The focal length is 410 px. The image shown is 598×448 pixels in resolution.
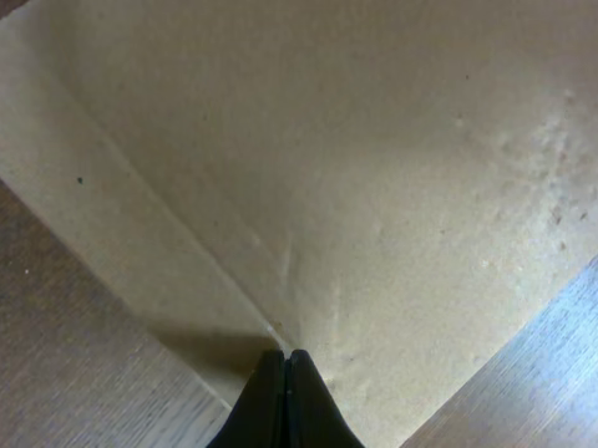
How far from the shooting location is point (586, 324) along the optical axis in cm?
26.7

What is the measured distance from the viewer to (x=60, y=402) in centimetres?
18.1

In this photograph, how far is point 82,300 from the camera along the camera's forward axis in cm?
17.8

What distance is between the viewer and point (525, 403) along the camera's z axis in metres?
0.26

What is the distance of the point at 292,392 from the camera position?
0.07 metres

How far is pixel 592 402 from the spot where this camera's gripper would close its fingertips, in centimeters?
28.8

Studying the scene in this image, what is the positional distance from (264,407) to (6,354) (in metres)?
0.17

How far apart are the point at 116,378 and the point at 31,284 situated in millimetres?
58

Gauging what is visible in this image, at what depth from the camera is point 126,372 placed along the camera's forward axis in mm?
188

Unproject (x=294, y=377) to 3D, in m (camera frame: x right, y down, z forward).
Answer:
(-0.001, 0.029, 0.076)

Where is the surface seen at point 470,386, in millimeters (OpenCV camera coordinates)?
(104, 99, 246)

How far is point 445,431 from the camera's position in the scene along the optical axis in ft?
0.81

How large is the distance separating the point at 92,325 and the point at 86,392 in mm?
32

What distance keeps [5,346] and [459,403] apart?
24.4 cm

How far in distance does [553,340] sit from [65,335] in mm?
282

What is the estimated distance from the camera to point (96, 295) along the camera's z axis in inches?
7.08

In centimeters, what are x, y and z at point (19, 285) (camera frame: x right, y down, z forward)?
(-12.1, 2.7, 17.0)

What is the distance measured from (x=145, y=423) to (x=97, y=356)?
0.04 meters

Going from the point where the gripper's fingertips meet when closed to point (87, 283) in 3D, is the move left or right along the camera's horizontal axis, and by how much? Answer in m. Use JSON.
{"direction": "left", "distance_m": 0.092}

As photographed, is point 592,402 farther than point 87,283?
Yes

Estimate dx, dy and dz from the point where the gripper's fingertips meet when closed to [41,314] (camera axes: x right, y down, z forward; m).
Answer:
(-0.110, 0.006, 0.079)

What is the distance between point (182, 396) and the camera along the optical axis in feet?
0.65

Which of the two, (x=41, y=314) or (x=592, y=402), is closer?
(x=41, y=314)
